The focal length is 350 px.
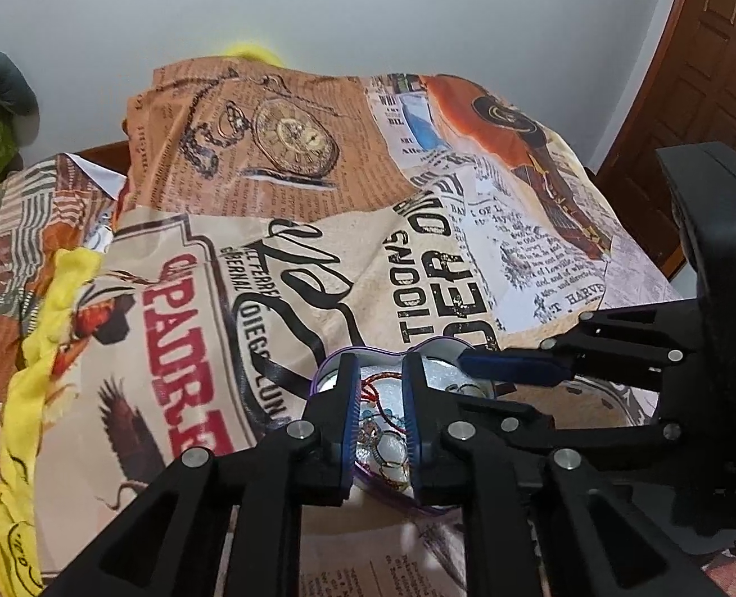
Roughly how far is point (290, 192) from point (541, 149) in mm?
464

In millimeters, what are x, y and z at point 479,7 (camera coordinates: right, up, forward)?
(433, 1155, 956)

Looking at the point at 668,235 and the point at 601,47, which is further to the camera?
the point at 668,235

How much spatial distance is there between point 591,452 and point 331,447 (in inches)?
3.26

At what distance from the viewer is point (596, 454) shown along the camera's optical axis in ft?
0.282

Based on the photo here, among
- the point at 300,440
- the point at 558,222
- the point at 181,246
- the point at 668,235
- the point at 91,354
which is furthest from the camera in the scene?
the point at 668,235

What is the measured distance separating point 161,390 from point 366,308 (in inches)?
5.56

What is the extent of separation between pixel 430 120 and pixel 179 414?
0.615 metres

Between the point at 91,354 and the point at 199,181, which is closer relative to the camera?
the point at 91,354

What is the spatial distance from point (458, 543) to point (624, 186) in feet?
7.314

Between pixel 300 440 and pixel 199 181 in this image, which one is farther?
pixel 199 181

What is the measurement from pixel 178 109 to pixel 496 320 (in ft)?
1.373

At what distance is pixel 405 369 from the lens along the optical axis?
11.3cm

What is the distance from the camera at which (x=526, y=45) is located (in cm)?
112.3

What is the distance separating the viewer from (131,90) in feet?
2.845

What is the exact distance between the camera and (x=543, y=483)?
0.062 metres

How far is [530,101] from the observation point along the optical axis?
4.559 feet

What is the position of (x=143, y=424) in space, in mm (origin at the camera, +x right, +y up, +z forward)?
(-125, -72, 152)

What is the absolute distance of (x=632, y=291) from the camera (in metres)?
0.276

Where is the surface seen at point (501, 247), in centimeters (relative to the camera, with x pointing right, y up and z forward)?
(12.3, 4.6, 29.8)

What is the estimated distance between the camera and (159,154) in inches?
12.38

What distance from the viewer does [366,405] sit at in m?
0.174

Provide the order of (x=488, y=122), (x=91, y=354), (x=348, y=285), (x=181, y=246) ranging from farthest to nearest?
(x=488, y=122) → (x=181, y=246) → (x=348, y=285) → (x=91, y=354)
